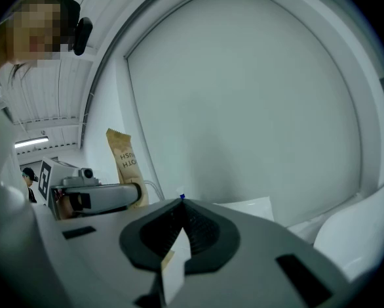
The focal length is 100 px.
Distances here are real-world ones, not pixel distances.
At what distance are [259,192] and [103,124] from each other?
5.052 ft

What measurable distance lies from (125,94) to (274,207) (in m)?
1.397

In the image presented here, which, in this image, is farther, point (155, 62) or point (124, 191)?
point (155, 62)

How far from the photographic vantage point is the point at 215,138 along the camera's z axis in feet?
1.724

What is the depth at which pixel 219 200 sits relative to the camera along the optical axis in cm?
56.7

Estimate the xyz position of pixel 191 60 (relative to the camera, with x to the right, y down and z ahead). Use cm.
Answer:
(-0.2, -60.6, 50.0)

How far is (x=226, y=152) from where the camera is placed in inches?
20.08

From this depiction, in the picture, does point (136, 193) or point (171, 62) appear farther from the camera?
point (171, 62)

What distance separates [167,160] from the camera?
706 mm

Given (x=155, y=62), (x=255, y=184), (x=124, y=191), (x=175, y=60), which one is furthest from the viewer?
(x=155, y=62)

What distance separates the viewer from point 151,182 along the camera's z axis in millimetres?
484

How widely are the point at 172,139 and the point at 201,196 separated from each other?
419 millimetres

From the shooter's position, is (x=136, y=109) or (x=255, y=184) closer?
(x=255, y=184)

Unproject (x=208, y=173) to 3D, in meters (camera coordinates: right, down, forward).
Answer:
(0.095, 0.116, 0.577)

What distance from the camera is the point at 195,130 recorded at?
57.0 centimetres

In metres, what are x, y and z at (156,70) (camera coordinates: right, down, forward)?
(-0.287, -0.676, 0.631)

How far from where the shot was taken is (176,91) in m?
0.583

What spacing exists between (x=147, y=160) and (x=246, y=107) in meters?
0.778

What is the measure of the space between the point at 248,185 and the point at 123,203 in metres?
0.557

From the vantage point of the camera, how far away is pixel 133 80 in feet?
2.536

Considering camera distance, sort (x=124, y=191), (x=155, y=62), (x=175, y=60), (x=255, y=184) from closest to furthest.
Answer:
(x=124, y=191), (x=255, y=184), (x=175, y=60), (x=155, y=62)

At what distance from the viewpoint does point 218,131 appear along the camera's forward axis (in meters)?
0.513

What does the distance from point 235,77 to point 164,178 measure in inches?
31.69
